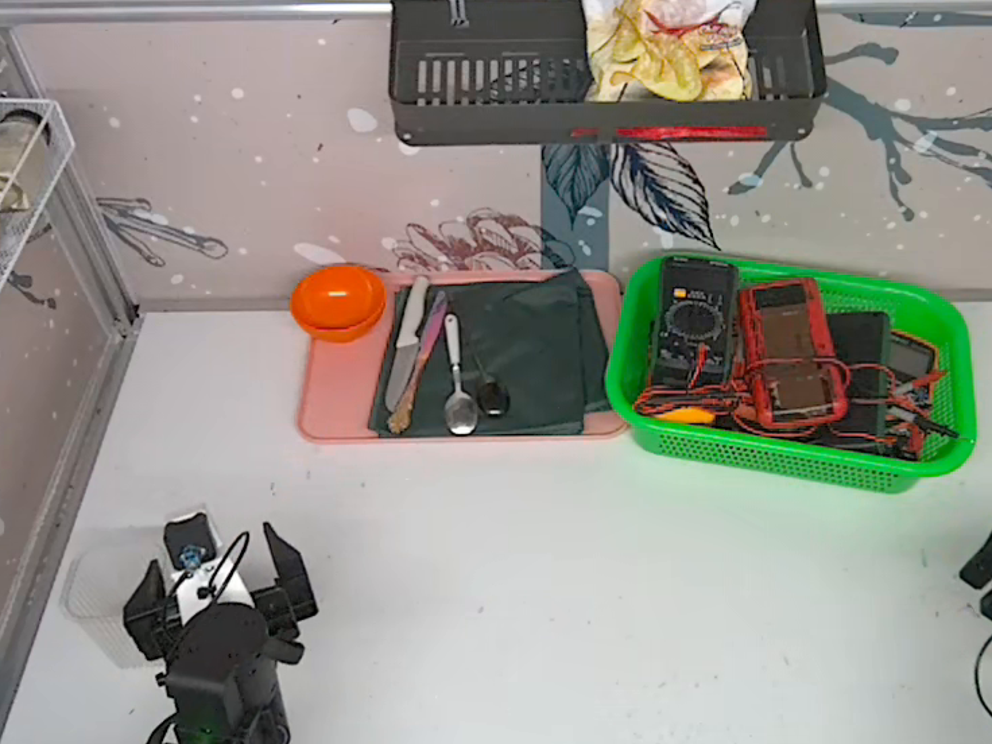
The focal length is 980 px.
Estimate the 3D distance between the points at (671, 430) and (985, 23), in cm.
53.7
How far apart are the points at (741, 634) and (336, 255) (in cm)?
66.8
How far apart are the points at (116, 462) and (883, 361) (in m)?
0.837
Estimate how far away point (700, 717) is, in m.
0.901
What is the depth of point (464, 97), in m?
0.945
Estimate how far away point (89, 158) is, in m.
1.122
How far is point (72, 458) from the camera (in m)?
1.150
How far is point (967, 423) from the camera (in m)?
0.994
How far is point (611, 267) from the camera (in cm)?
125.5
